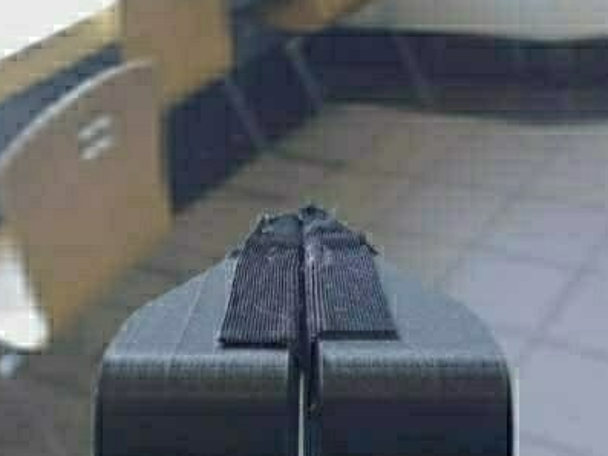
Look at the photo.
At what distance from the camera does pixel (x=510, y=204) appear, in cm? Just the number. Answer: 245.5
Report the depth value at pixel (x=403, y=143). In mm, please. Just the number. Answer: 2841
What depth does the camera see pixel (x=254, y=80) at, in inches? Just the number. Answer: 116.5
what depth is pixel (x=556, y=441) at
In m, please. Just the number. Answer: 1.755
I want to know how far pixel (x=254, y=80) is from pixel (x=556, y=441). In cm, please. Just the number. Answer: 157.3
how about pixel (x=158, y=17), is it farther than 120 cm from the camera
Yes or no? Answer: Yes
